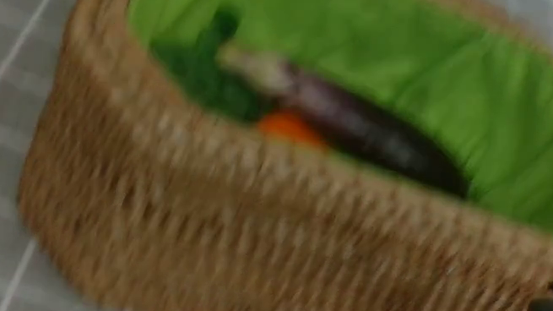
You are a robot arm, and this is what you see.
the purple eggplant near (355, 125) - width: 28 millimetres
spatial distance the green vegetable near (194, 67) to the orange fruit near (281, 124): 50 millimetres
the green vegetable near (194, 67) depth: 361 millimetres
